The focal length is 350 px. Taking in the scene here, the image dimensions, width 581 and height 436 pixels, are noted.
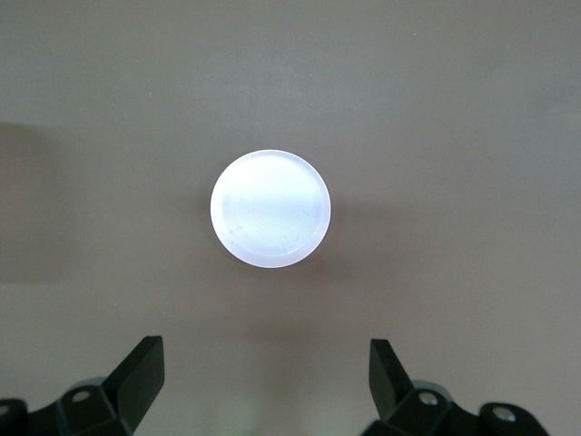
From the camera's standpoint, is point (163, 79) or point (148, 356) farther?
point (163, 79)

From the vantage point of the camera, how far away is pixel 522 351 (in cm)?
61.5

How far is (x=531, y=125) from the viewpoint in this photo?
0.534 metres

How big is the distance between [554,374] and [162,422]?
716mm

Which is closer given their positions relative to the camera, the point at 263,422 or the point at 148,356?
the point at 148,356

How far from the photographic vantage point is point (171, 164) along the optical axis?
54.4 cm

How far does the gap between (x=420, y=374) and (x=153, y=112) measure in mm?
628

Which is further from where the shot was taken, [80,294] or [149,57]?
[80,294]

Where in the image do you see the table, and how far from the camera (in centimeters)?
[263, 377], 62.4 centimeters

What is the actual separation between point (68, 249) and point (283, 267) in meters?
0.354

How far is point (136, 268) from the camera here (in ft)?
1.901

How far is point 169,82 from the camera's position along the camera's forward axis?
0.518 metres

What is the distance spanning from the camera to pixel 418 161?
545 mm

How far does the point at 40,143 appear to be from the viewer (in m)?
0.535

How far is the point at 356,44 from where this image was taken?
50.9 centimetres

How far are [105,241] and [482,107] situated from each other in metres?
0.628

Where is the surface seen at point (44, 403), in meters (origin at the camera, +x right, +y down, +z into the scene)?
(-0.452, 0.335, 0.633)

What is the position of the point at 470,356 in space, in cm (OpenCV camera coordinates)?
(31.5, 24.3, 61.7)
